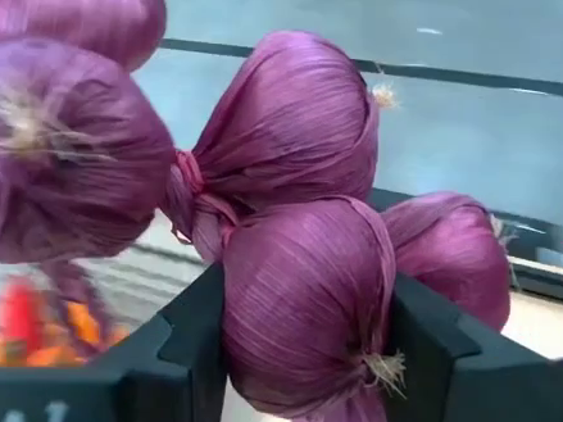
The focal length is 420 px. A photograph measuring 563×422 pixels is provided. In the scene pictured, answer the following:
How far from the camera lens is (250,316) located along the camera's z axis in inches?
3.15

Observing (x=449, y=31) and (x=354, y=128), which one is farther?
(x=449, y=31)

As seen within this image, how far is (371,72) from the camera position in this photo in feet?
5.448

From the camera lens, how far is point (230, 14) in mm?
1882

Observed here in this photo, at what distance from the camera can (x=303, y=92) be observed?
0.093 meters

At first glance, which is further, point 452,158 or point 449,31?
point 449,31

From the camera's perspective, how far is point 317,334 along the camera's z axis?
0.261ft

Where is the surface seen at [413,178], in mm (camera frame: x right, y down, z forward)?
(424, -104, 1372)

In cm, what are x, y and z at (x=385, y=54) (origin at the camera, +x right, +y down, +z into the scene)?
(40.9, -62.1, 167.0)

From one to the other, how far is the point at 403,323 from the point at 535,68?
1.817 m

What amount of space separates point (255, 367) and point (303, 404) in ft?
0.046

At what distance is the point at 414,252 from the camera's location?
0.099 metres

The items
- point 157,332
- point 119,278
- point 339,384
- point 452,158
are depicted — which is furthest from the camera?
point 452,158

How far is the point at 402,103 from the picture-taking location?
1.554 meters

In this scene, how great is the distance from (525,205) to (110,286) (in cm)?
126.6

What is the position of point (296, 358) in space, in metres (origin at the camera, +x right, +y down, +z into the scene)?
(0.003, 0.028, 0.079)

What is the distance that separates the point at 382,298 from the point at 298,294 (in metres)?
0.018

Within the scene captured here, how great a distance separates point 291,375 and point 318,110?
5.5 centimetres

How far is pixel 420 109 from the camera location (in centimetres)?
152.6

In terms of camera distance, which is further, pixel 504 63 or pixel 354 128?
pixel 504 63

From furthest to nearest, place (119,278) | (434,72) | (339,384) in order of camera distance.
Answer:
(434,72), (119,278), (339,384)

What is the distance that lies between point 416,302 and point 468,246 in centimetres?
2.6

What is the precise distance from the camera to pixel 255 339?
0.259 feet
